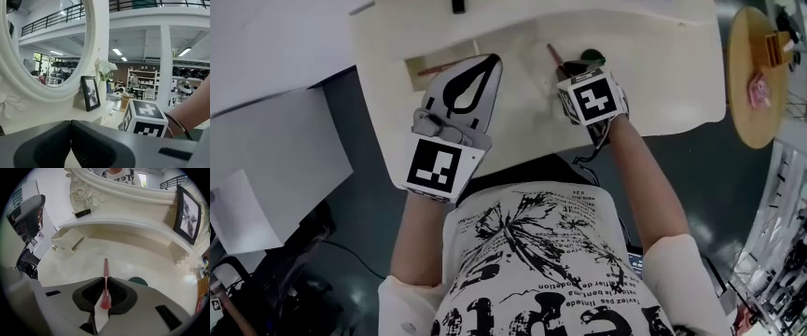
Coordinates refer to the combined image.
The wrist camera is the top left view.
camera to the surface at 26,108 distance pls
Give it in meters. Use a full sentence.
The surface at 26,108 lies at roughly 0.209 meters from the camera.
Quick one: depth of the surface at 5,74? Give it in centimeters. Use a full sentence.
Relative to the camera, the surface at 5,74 sits at a depth of 13.8 centimeters.
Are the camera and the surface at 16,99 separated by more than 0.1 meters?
yep
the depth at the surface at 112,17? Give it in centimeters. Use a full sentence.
Seen from the camera, the surface at 112,17 lies at a depth of 280.6 centimeters.
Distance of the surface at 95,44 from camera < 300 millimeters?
nope
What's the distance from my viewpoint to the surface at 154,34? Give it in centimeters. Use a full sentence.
The surface at 154,34 lies at roughly 335.5 centimeters from the camera.
